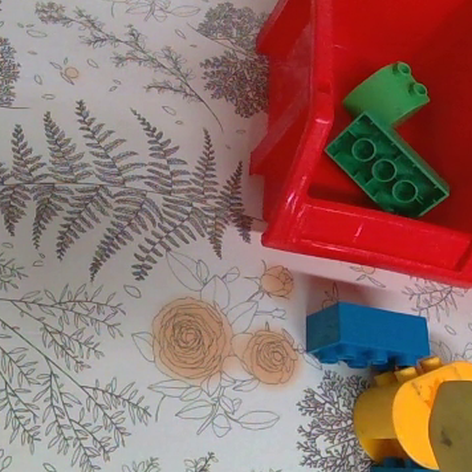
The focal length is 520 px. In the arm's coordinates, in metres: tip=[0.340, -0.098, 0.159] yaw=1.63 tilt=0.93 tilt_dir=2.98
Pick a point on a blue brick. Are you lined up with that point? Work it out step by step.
Blue brick: at (369, 337)
Spot straight below the gripper: (78, 447)
Error right in the image ≈ 0.127 m
Error up in the image ≈ 0.045 m
Image right, in the arm's axes = (cos(yaw), sin(yaw)) = (cos(1.63), sin(1.63)) = (-0.059, 0.998)
Image up, in the arm's axes = (-sin(yaw), cos(yaw)) = (-0.998, -0.059)
Move = error right × image right + error up × image up = 0.127 × (-0.059, 0.998) + 0.045 × (-0.998, -0.059) = (-0.052, 0.124) m
Target = tip + move = (0.340, -0.098) + (-0.052, 0.124) = (0.288, 0.026) m
Distance to move = √((-0.052)² + 0.124²) = 0.134 m
Lined up (within 0.02 m)? 0.134 ≥ 0.02, so no
